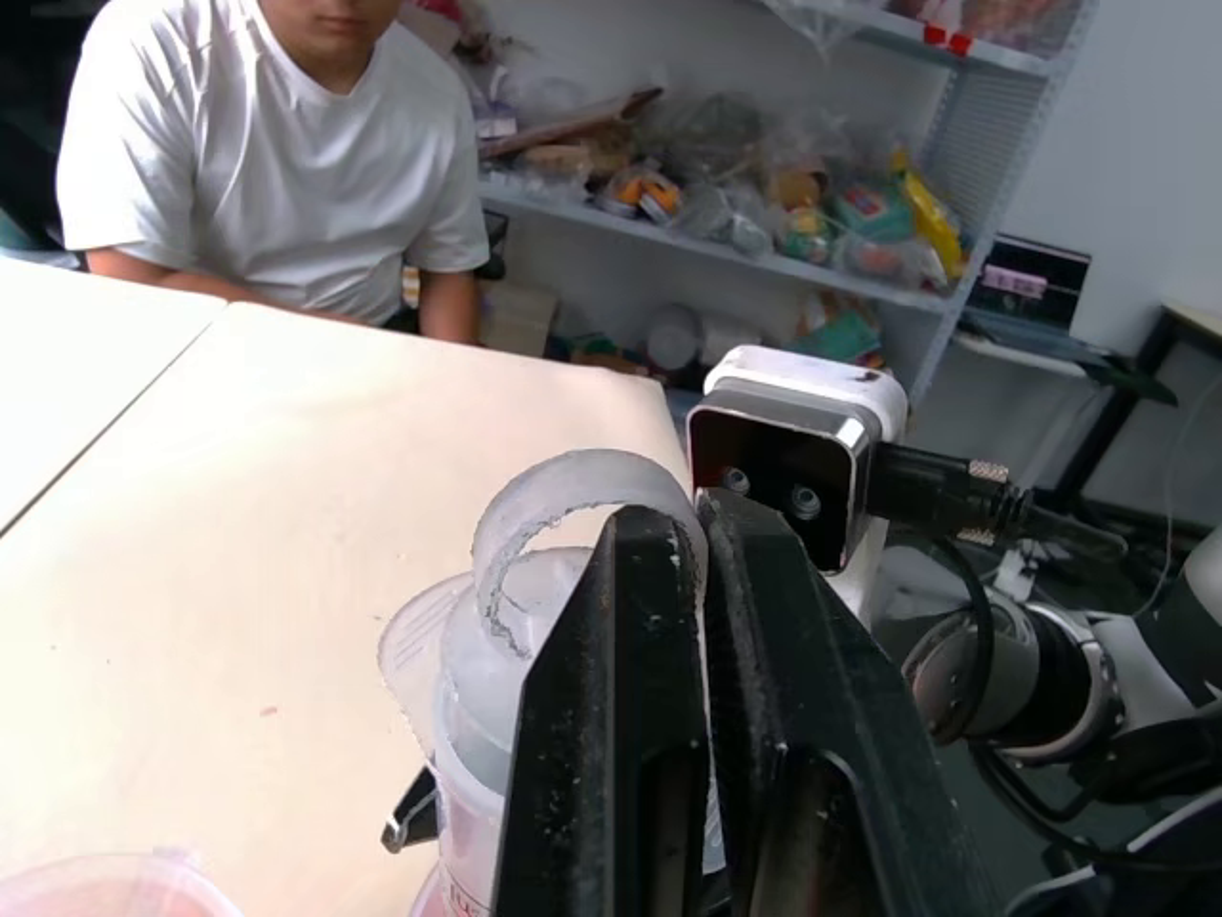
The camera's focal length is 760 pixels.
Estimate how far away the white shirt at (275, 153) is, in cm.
84.1
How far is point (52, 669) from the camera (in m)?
0.297
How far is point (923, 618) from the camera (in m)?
0.268
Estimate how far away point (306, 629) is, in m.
0.348
